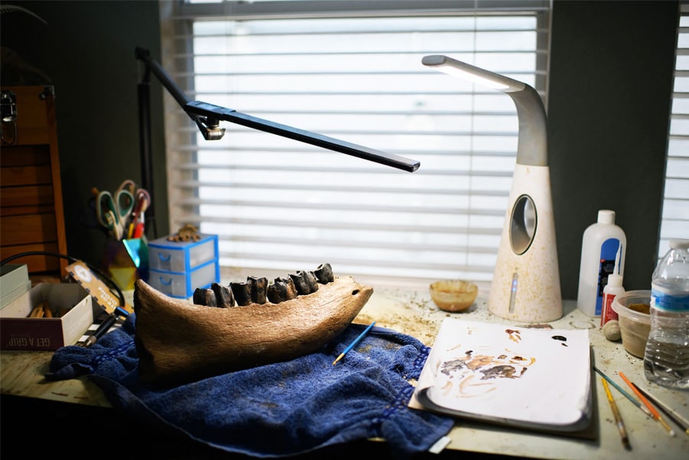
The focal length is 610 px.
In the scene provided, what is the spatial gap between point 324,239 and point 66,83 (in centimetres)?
86

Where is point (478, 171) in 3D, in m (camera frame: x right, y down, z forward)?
(0.36, -0.16, 1.63)

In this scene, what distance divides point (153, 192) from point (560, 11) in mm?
1156

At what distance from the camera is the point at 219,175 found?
1815 mm

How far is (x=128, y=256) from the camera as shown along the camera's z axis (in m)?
1.57

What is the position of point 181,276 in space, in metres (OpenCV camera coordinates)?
(-0.40, 0.11, 1.51)

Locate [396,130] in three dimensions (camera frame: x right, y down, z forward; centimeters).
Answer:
(14, -27, 165)

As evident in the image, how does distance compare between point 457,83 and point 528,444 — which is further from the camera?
point 457,83

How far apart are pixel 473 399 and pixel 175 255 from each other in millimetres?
827

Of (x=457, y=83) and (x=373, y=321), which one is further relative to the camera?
(x=457, y=83)

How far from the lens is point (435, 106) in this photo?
5.35ft

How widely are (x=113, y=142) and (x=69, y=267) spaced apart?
1.63ft

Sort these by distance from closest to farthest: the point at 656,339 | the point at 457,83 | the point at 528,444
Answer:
the point at 528,444
the point at 656,339
the point at 457,83

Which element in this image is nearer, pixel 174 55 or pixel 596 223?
pixel 596 223

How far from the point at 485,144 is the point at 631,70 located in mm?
384

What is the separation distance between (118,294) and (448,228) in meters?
0.88

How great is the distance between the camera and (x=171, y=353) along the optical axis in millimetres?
1062

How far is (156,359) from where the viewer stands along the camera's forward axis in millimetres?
1051

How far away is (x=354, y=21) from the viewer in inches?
65.0

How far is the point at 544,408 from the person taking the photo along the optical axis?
3.22 feet

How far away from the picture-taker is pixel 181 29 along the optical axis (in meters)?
1.75

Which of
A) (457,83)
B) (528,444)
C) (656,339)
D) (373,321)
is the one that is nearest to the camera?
(528,444)

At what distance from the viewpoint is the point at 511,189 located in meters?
1.40
